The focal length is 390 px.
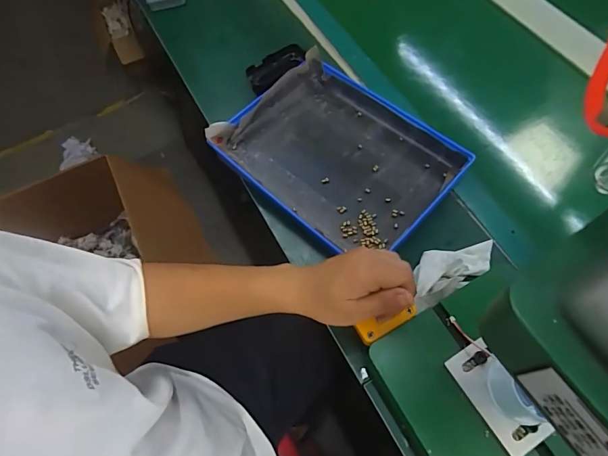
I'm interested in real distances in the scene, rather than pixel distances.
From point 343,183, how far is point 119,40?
4.981ft

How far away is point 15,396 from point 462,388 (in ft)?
1.141

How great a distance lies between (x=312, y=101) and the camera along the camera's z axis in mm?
640

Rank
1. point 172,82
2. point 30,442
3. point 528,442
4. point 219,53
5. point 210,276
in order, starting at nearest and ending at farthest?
1. point 30,442
2. point 528,442
3. point 210,276
4. point 219,53
5. point 172,82

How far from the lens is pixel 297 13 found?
0.778 metres

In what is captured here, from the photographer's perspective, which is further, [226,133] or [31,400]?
[226,133]

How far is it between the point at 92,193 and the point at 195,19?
0.623 metres

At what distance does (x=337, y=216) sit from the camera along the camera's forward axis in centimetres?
53.9

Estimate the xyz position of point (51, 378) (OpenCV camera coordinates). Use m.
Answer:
(-0.158, 0.095, 0.255)

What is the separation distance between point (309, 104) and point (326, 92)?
0.034m

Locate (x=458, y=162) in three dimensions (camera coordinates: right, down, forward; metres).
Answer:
(0.224, -0.095, 0.543)

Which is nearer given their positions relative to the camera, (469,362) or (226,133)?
(469,362)

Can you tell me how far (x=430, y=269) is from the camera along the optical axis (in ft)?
1.544

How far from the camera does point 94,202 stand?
1171 mm

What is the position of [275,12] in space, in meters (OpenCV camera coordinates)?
(-0.056, -0.440, 0.793)

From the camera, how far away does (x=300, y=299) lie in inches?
14.85

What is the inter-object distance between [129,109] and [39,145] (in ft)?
1.263

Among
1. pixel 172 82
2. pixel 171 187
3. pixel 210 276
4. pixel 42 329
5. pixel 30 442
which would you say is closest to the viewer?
pixel 30 442

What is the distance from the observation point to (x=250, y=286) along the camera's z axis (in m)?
0.403

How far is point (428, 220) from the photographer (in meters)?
0.534

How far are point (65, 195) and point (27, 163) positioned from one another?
68.7cm

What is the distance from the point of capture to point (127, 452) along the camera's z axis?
28.0 centimetres

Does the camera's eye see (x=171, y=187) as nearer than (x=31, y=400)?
No
